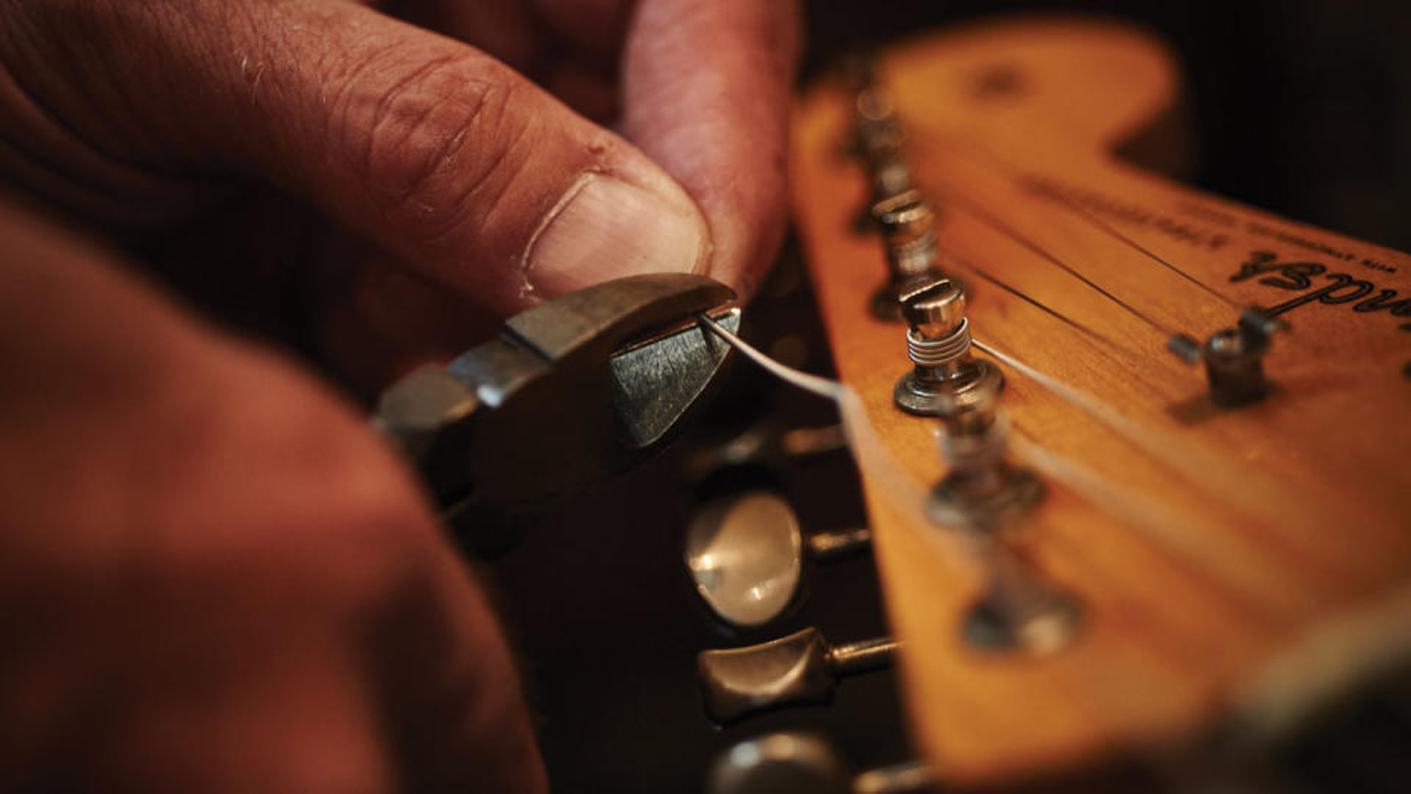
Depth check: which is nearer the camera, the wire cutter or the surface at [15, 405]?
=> Between the wire cutter and the surface at [15, 405], the one more in the foreground is the surface at [15, 405].
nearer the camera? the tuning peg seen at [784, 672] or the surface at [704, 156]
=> Depth-wise, of the tuning peg seen at [784, 672] and the surface at [704, 156], the nearer is the tuning peg seen at [784, 672].
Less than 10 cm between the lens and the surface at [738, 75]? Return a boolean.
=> False
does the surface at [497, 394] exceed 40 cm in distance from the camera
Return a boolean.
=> False
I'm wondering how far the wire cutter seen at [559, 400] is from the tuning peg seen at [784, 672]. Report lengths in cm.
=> The real-world distance between the tuning peg seen at [784, 672] and the wire cutter seen at [559, 400] is approximately 5 cm.
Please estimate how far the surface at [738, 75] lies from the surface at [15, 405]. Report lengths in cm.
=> Measured in 3D, the distance from the surface at [738, 75] to the surface at [15, 405] is 16 cm.
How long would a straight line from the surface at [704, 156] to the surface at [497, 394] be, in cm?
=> Measured in 3D, the distance from the surface at [704, 156] to the surface at [497, 394] is 8 cm.
